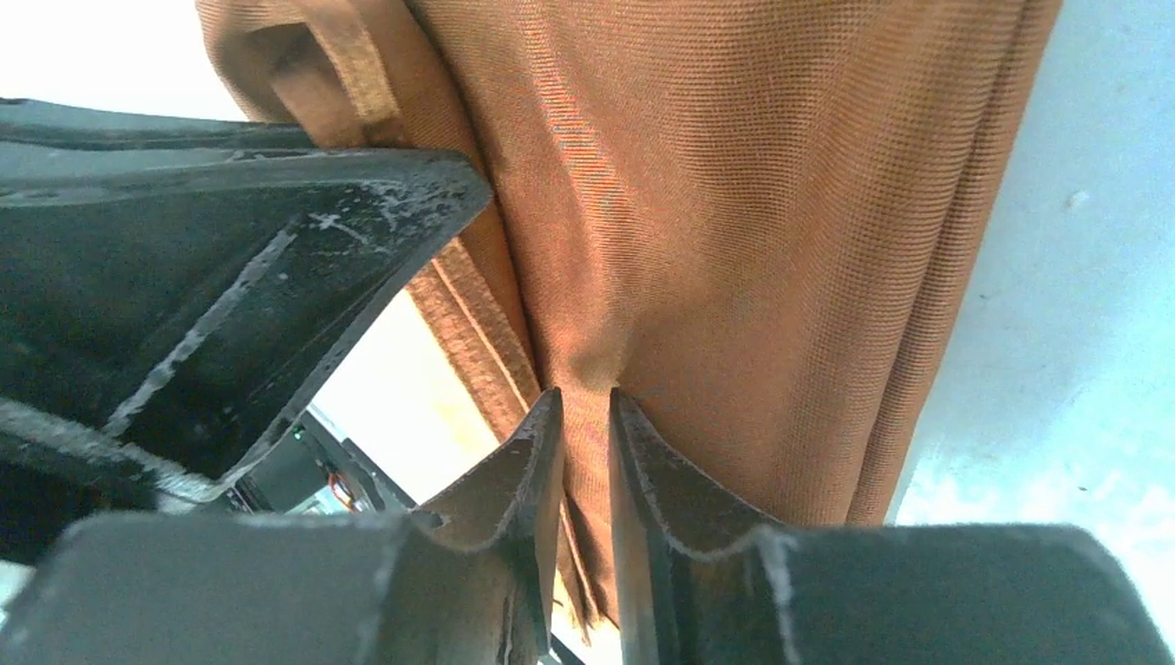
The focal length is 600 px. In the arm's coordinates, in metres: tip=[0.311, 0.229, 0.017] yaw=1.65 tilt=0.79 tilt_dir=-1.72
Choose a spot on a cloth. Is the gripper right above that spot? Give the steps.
Cloth: pixel (740, 151)
Where the gripper would land: (586, 400)
Gap right in the image ≈ 0.031 m
Gap up in the image ≈ 0.078 m
Image right, in the arm's axes = (cos(yaw), sin(yaw)) = (cos(1.65), sin(1.65)) = (-0.079, 0.997)
Image up, in the arm's axes = (-sin(yaw), cos(yaw)) = (-0.997, -0.079)
Move = gap right * image right + gap up * image up = 0.031 * (-0.079, 0.997) + 0.078 * (-0.997, -0.079) = (-0.080, 0.025) m
New position = tip + move = (0.311, 0.229) + (-0.080, 0.025) = (0.231, 0.254) m
Distance to move = sqrt((-0.080)^2 + 0.025^2) = 0.084 m
Lined up (within 0.02 m)? 0.084 >= 0.02, so no
